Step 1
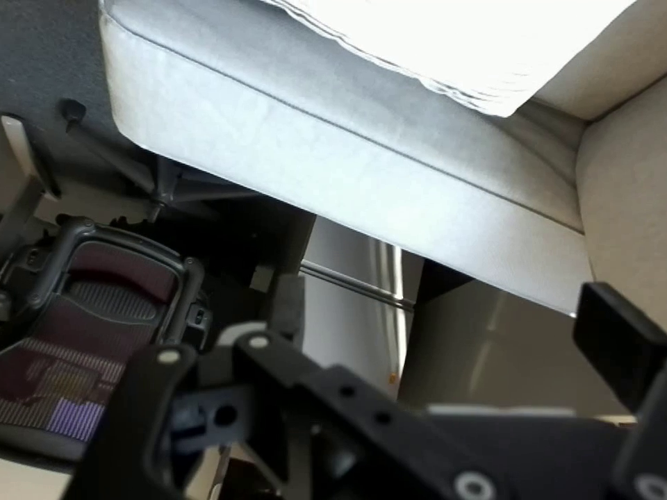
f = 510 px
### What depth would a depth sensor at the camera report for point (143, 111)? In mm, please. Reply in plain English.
About 607 mm.

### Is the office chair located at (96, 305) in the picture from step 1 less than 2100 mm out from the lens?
yes

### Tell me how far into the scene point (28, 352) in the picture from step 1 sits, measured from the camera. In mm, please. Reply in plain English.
Estimated at 1292 mm.

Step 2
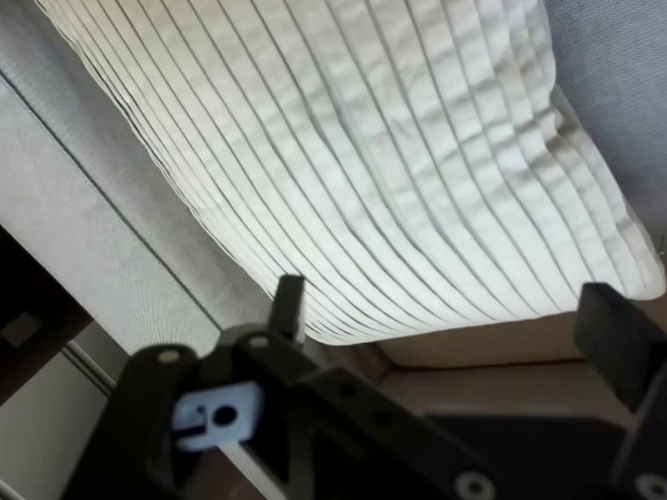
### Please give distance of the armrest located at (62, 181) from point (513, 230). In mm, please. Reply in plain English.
Roughly 402 mm.

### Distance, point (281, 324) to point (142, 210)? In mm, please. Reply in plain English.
Just about 391 mm.

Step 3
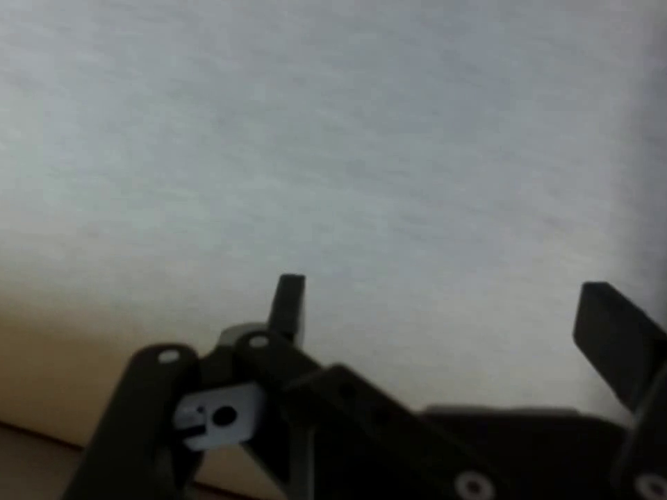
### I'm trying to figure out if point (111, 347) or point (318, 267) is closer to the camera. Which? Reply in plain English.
The closer one is point (318, 267).

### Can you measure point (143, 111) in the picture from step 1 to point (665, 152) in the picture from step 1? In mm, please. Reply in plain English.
Around 566 mm, point to point.

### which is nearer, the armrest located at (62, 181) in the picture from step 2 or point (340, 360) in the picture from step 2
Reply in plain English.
The armrest located at (62, 181) in the picture from step 2 sits closer.

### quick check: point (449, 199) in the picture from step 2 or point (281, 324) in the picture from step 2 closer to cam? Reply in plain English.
It's point (281, 324) in the picture from step 2.

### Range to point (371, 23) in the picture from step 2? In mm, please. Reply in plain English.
Around 223 mm.

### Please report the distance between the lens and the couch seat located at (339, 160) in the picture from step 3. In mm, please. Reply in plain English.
I'd estimate 269 mm.

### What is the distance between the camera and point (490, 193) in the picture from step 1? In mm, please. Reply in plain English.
Around 603 mm.

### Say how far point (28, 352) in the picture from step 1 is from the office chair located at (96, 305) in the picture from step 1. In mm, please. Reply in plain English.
That's roughly 191 mm.

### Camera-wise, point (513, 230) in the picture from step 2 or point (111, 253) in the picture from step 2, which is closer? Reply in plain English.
Point (513, 230) in the picture from step 2.

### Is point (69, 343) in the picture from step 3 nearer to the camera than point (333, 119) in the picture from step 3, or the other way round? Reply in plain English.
Point (333, 119) in the picture from step 3 is closer to the camera.

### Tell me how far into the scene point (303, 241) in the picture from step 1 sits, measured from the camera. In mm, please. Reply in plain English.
About 1516 mm.

